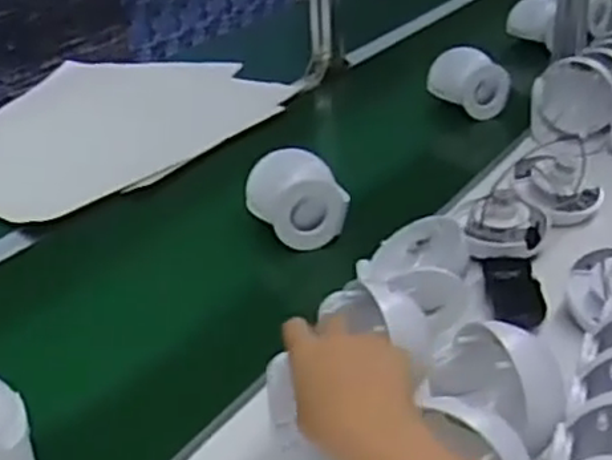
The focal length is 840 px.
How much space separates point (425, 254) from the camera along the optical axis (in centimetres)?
88.5

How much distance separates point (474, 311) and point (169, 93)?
74.8 cm

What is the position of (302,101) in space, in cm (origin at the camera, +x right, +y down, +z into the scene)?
(-0.7, -23.4, 152.8)

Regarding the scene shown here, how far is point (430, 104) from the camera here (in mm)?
1371

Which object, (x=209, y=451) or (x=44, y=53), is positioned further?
(x=44, y=53)

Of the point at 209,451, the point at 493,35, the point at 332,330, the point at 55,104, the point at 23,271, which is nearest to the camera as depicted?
the point at 332,330

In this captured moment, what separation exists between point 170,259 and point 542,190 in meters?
0.458

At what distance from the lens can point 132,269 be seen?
3.331 feet

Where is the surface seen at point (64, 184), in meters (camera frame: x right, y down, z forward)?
(-0.363, -0.069, 1.254)

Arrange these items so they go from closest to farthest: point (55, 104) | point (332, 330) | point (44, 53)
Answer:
point (332, 330), point (55, 104), point (44, 53)

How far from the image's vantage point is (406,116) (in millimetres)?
1393

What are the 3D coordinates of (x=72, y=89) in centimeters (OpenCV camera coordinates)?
(-38.9, -23.3, 138.9)

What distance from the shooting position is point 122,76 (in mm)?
1426

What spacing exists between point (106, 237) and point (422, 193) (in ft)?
1.452

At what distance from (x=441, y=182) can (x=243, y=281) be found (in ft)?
1.130

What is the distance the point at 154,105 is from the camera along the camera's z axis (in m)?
1.365

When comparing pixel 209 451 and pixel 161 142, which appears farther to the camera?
pixel 161 142

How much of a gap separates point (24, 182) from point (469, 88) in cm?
68.3

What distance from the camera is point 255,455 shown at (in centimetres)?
66.5

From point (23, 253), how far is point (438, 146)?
0.658m

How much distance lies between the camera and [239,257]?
106.7cm

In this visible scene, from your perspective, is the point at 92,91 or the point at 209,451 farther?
the point at 92,91

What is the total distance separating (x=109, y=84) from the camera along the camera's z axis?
4.604ft
